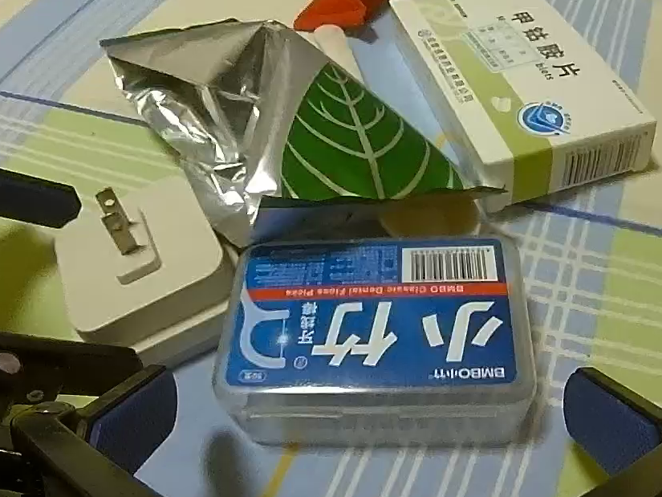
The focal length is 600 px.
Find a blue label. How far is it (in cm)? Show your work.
Location: (378, 315)
Edges: (234, 317), (511, 311)
Apparent size = √((511 - 234)² + (317 - 311)²) = 277 px
True size ≈ 7.5 cm
Depth = focal length × true size / apparent size = 600 × 7.5 / 277 = 16.2 cm
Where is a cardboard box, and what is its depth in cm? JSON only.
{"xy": [534, 108], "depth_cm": 21.0}
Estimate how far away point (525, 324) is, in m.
0.154
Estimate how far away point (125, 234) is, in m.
0.183
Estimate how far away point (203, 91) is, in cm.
22.6
